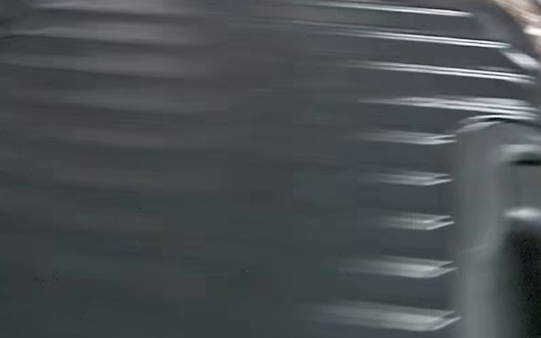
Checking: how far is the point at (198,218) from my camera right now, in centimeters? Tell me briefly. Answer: The point at (198,218) lies at roughly 22.5 centimeters from the camera.
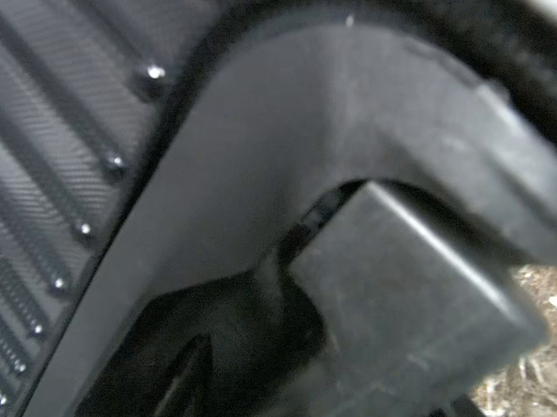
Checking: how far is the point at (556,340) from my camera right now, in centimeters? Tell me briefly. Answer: The point at (556,340) lies at roughly 21.3 centimeters from the camera.
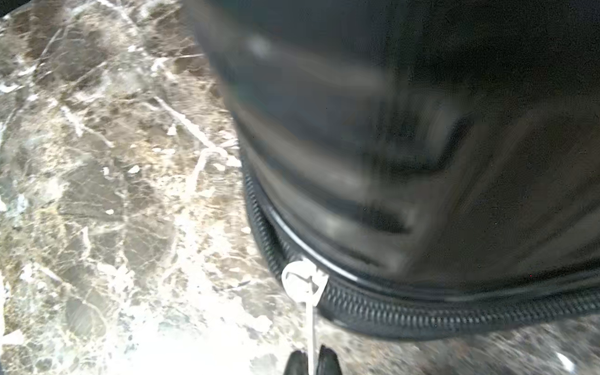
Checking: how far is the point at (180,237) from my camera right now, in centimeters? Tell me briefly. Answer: The point at (180,237) lies at roughly 22.7 centimeters from the camera.
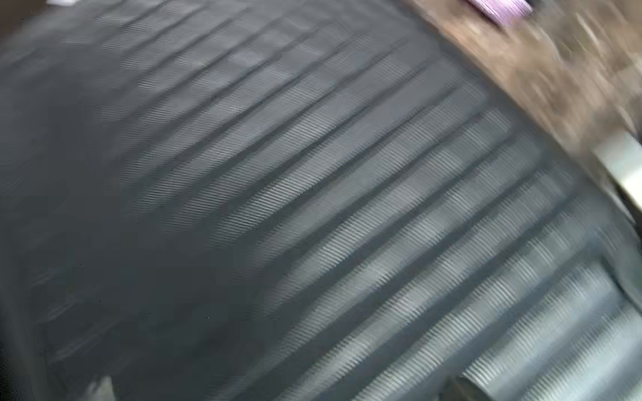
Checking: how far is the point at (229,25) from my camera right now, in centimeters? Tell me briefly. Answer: The point at (229,25) lies at roughly 23.5 centimeters from the camera.
